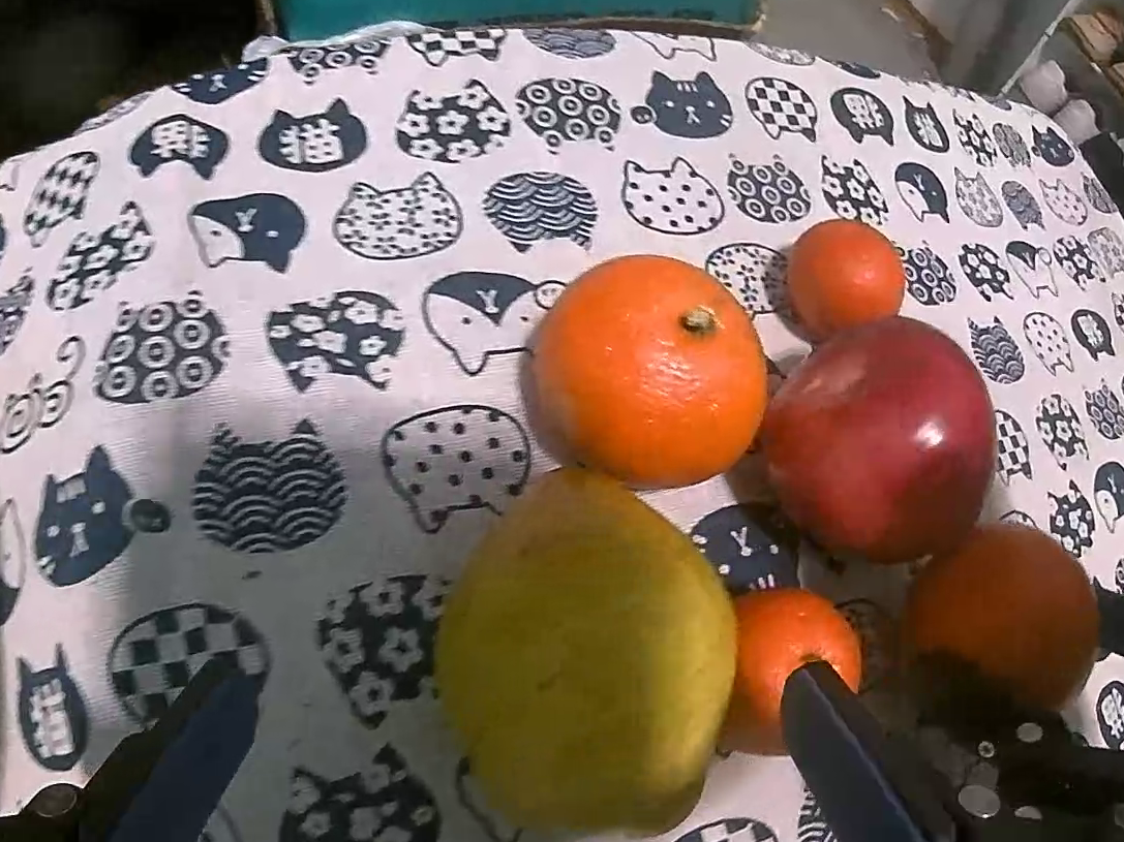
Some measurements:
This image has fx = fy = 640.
Is the breadth of the yellow fruit @ column 584, row 653 smaller than 2 centimetres? Answer yes or no. Answer: No.
How far into the scene is the cat-print cloth, counting from the camera in cm? A rough figure will do. Don't use digits. Answer: Sixteen centimetres.
Please tell me the depth of the red apple @ column 878, row 439 as seen from the camera. Use cm. A rough figure will do. Don't use digits. Answer: Fourteen centimetres.
What's the distance from my viewpoint to the yellow fruit @ column 584, row 653 in cm? A rough figure will do. Don't use digits. Answer: Eleven centimetres.
